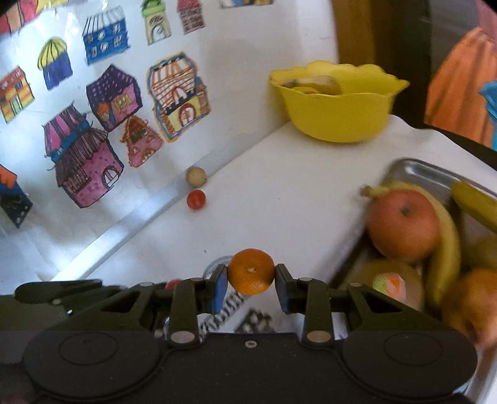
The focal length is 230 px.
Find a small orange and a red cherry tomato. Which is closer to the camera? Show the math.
Small orange: at (251, 268), depth ≈ 13.3 cm
Red cherry tomato: at (195, 201), depth ≈ 28.9 cm
Depths: 13.3 < 28.9
Answer: small orange
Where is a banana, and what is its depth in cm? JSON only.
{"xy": [444, 268], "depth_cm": 14.3}
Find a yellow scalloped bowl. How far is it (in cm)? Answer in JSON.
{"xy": [354, 115], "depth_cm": 26.7}
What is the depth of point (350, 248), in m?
0.200
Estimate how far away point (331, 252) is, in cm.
21.7
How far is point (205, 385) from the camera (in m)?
0.039
